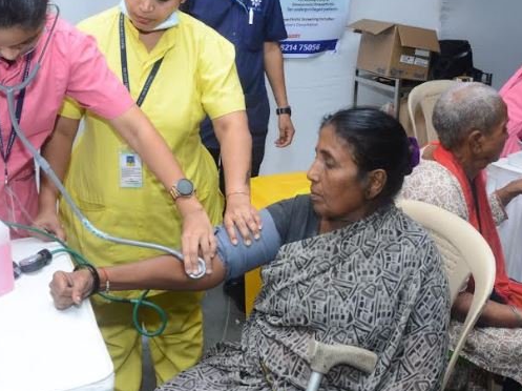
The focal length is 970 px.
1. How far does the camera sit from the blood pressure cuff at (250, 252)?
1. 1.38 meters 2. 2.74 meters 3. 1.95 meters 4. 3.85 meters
3
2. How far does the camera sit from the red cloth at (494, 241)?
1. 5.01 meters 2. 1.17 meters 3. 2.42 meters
3
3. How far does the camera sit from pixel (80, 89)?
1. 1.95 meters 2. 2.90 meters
1
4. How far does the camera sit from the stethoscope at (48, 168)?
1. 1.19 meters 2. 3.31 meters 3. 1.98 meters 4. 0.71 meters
3
